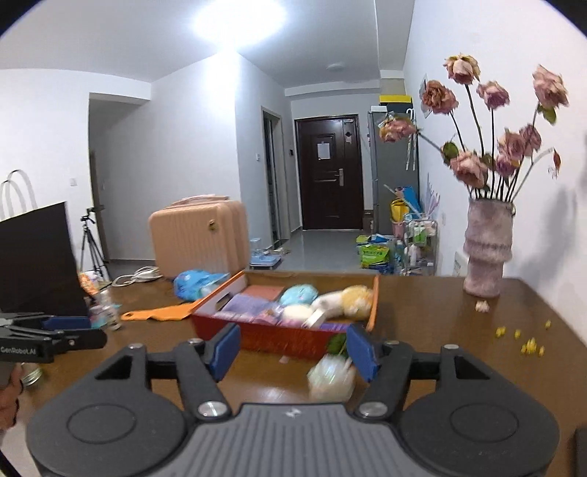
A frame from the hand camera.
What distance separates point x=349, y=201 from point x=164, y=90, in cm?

They're about 354.6 centimeters apart.

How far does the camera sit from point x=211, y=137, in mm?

Close to 2806 millimeters.

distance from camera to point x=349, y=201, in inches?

187.0 inches from the camera.

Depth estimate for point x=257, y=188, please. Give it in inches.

Approximately 133.7 inches.

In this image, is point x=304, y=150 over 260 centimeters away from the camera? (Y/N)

Y.

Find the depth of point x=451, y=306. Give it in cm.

Close to 54.9 centimeters.

